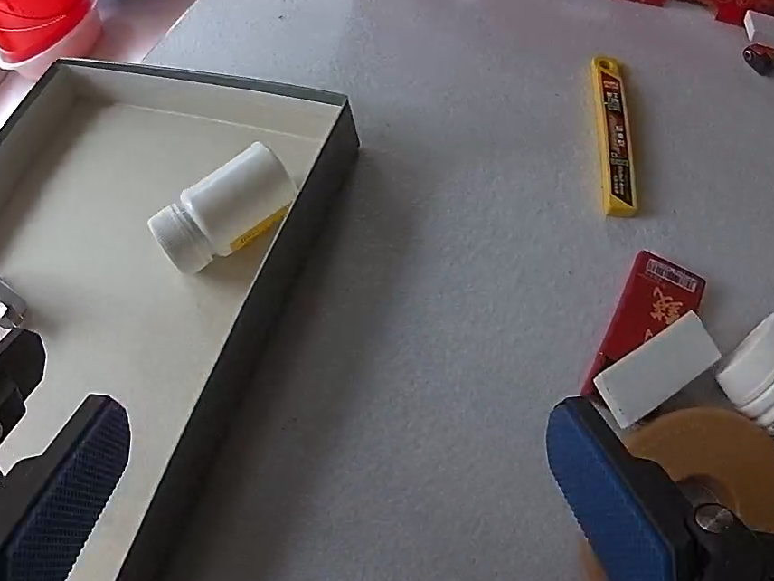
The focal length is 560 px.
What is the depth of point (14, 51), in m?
1.16
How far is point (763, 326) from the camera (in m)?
0.17
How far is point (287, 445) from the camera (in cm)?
21.2
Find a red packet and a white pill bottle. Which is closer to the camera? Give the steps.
Red packet: pixel (653, 311), depth ~ 19.7 cm
White pill bottle: pixel (228, 207), depth ~ 22.5 cm
Compare the depths: 19.7 < 22.5
Closer: red packet
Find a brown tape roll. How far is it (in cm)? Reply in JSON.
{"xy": [715, 474], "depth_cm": 15.1}
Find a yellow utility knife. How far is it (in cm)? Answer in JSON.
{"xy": [614, 135], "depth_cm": 24.2}
